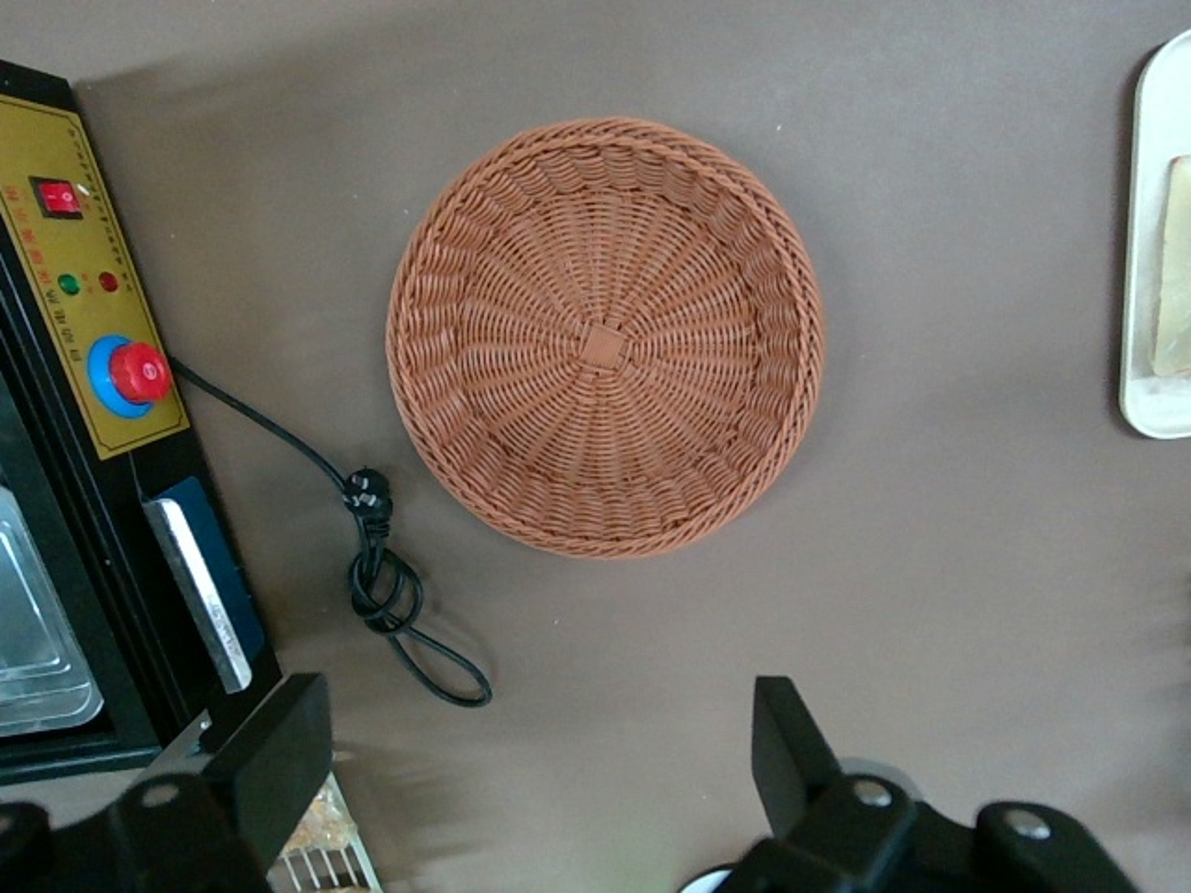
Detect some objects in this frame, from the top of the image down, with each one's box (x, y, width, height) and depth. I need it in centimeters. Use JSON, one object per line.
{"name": "white rectangular tray", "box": [1120, 32, 71, 407], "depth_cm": 51.1}
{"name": "round wicker basket", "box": [387, 119, 437, 439], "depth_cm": 51.4}
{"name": "black power cord", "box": [169, 357, 324, 352], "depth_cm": 60.0}
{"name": "clear plastic container", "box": [0, 487, 102, 250], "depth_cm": 53.4}

